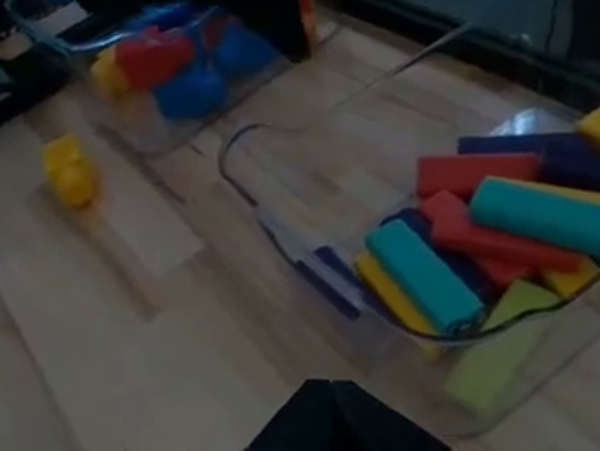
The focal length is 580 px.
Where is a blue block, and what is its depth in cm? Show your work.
Pixel: (412, 264)
Endpoints: (405, 290), (439, 259)
Apparent span = sqrt((439 - 405)**2 + (290 - 259)**2) = 46 px
Physical span ~ 2.5 cm
Depth = focal length * physical span / apparent span = 580 * 2.5 / 46 = 31.5 cm
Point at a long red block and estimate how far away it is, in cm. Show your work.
Pixel: (456, 236)
Endpoints: (421, 209), (545, 268)
Apparent span = sqrt((545 - 421)**2 + (268 - 209)**2) = 137 px
Physical span ~ 7.7 cm
Depth = focal length * physical span / apparent span = 580 * 7.7 / 137 = 32.6 cm
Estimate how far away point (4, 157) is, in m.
0.534
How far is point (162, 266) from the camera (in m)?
0.397
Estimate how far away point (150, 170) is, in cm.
46.6
